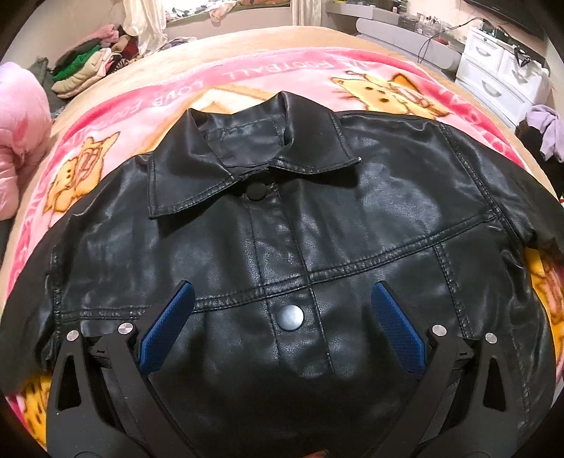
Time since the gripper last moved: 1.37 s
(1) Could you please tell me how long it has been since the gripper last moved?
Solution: It has been 1.37 s since the gripper last moved.
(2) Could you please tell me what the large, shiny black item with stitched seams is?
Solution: A black jacket
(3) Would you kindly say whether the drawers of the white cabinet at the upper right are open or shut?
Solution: Shut
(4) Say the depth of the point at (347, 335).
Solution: About 113 mm
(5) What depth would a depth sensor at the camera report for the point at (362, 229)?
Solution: About 152 mm
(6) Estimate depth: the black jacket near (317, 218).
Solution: About 158 mm
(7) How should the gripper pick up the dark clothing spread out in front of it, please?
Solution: Pinch a fold of the material gently and lift slowly so it doesn't snag or scratch.
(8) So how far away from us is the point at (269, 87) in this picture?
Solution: About 307 mm
